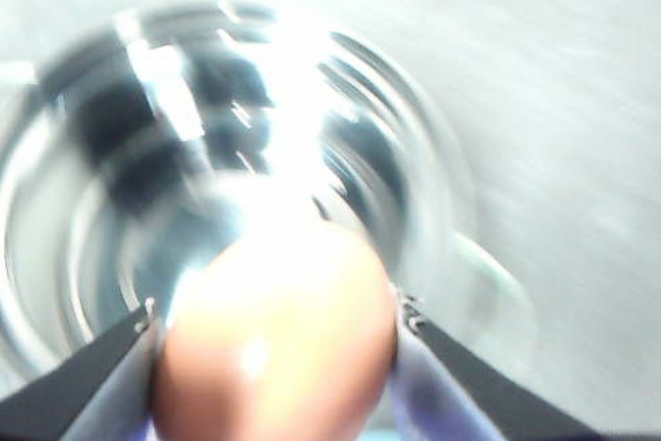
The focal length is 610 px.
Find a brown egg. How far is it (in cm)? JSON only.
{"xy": [273, 363], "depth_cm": 10.3}
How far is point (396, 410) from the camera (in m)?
0.130
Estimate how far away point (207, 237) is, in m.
0.398
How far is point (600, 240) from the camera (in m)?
0.409
